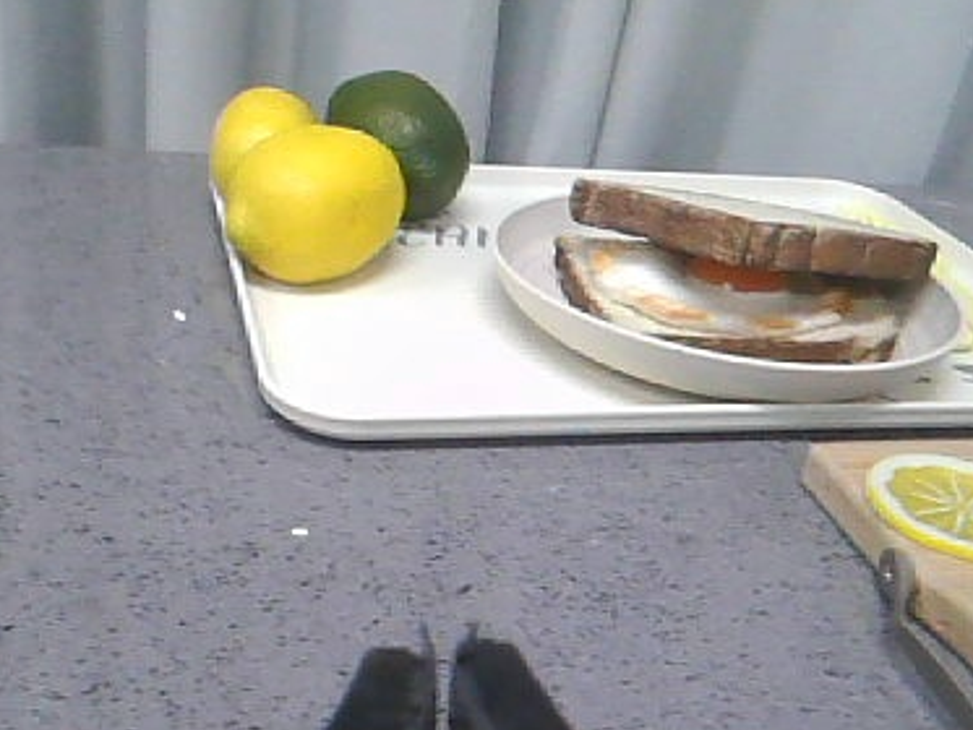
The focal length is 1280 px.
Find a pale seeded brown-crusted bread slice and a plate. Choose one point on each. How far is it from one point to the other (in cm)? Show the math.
Pale seeded brown-crusted bread slice: at (729, 228), depth ≈ 47.5 cm
Plate: at (700, 371), depth ≈ 46.5 cm
Difference across the image ≈ 5.5 cm
Depth difference = 47.5 − 46.5 = 1.0 cm
Total distance = √(difference across the image² + depth difference²) = √(5.5² + 1.0²) = 5.6 cm
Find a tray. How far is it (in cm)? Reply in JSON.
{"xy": [416, 345], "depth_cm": 50.8}
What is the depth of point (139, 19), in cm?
67.6
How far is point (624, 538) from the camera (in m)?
0.40
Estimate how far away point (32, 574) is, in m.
0.35
